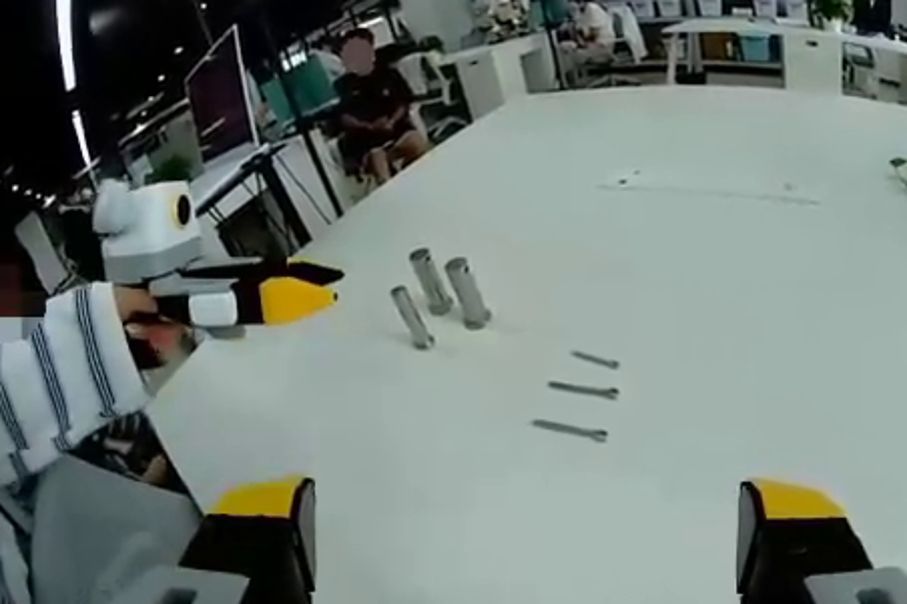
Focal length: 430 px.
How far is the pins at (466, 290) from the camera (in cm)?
39.1
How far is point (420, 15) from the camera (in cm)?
473.7
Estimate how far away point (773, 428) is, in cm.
22.5
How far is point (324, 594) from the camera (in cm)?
21.0
